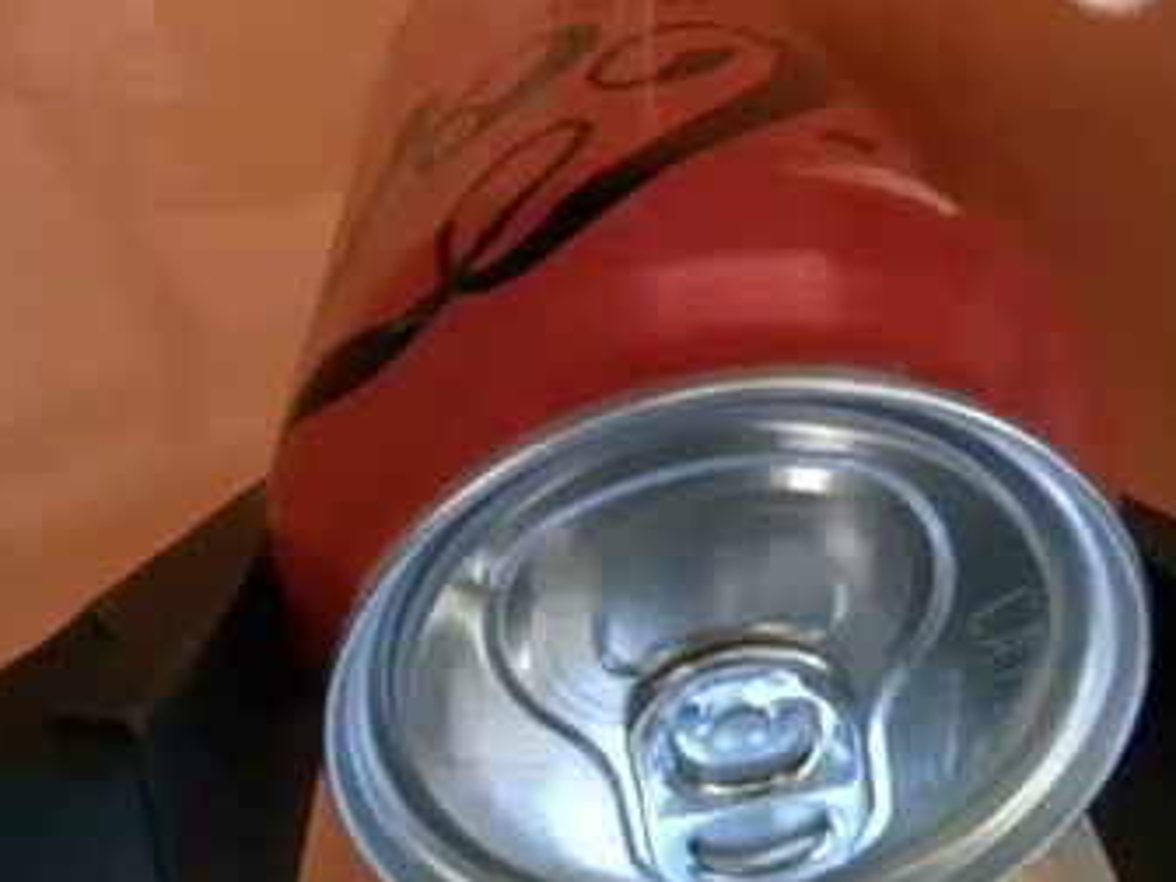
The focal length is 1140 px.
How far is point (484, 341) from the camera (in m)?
0.07
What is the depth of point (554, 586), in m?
0.07
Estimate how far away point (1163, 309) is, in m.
0.13
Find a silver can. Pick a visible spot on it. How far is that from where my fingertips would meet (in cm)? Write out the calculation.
Where the fingertips would meet: at (710, 545), depth ≈ 10.9 cm
Silver can: at (736, 684), depth ≈ 7.5 cm
Ahead = object depth - fingertip depth = 7.5 - 10.9 = -3.4 cm
Right of the fingertips ≈ -0.1 cm
Down from the fingertips ≈ 0.4 cm
Straight-line distance = √(ahead² + right² + down²) = √((-3.4)² + (-0.1)² + 0.4²) = 3.4 cm
